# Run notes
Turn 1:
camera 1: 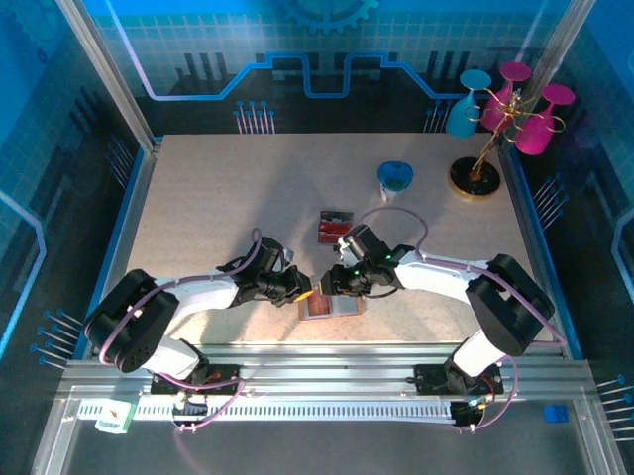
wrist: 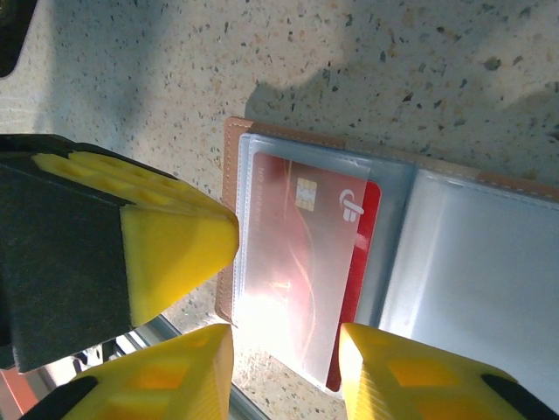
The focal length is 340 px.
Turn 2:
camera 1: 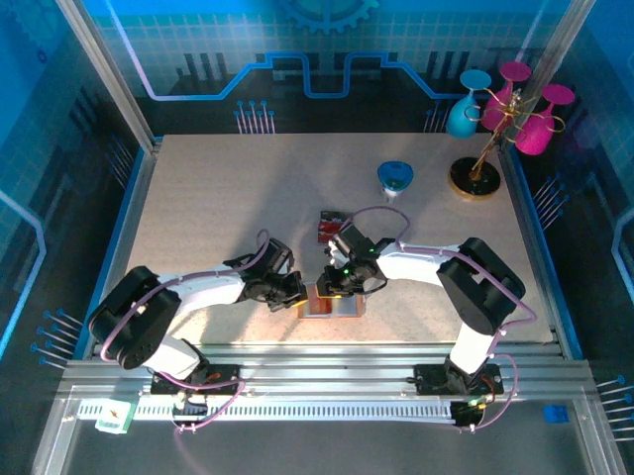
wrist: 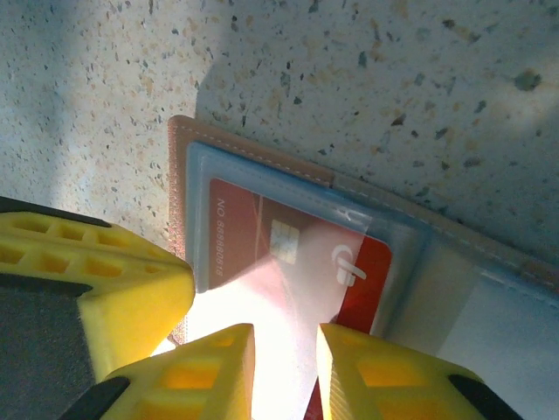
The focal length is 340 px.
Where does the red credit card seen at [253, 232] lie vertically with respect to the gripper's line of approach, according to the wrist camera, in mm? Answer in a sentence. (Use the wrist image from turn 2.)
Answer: Moving 20 mm up aligns it.
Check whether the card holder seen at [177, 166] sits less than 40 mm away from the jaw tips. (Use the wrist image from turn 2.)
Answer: no
